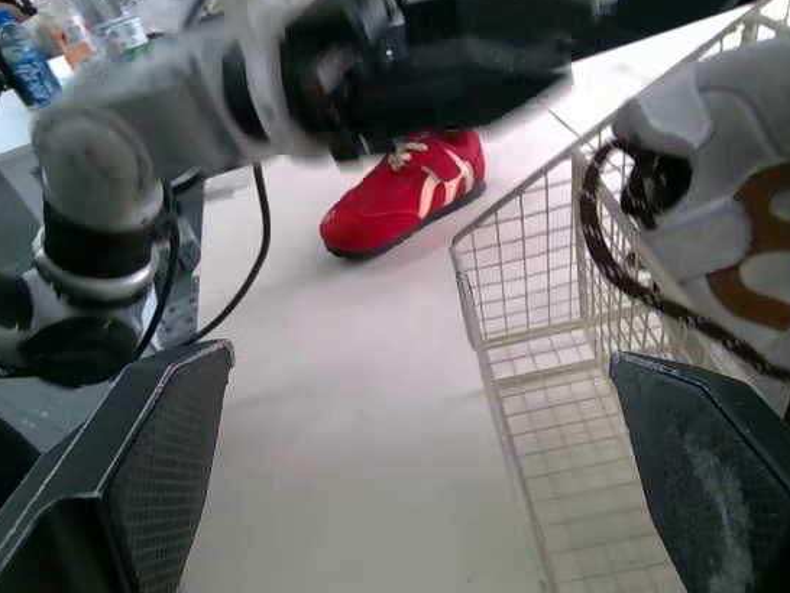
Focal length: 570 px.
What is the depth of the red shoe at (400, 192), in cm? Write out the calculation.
Real size ≈ 16.2 cm
Edge pixels: (323, 238), (480, 146)
Apparent size = √((480 − 323)² + (238 − 146)²) = 182 px
Depth = focal length × real size / apparent size = 570 × 16.2 / 182 = 50.7 cm
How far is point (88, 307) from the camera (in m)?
0.339
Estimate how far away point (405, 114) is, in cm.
20.3
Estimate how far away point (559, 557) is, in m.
0.274
